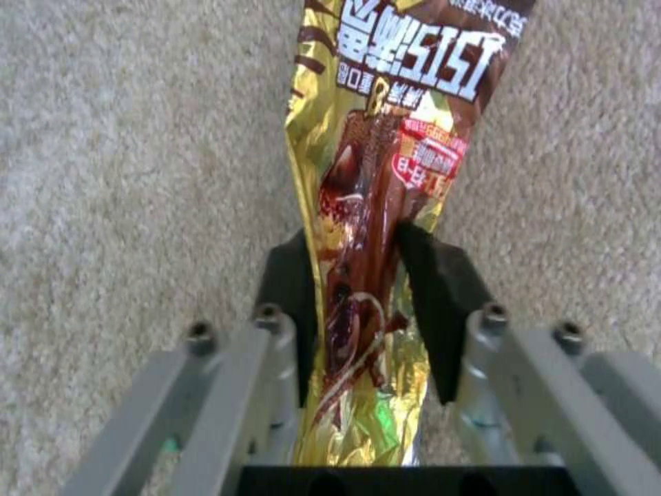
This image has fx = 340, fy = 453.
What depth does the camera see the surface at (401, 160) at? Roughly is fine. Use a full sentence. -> The camera sees the surface at (401, 160) at a depth of 11 centimetres.
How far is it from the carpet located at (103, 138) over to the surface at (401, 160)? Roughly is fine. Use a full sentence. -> Measured in 3D, the distance from the carpet located at (103, 138) to the surface at (401, 160) is 12 centimetres.
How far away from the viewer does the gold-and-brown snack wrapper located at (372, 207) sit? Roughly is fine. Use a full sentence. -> Measured from the camera, the gold-and-brown snack wrapper located at (372, 207) is 11 centimetres away.
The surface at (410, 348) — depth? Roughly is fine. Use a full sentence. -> The surface at (410, 348) sits 12 centimetres from the camera.
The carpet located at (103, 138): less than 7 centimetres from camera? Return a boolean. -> false
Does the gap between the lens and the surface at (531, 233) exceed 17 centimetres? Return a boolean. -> false
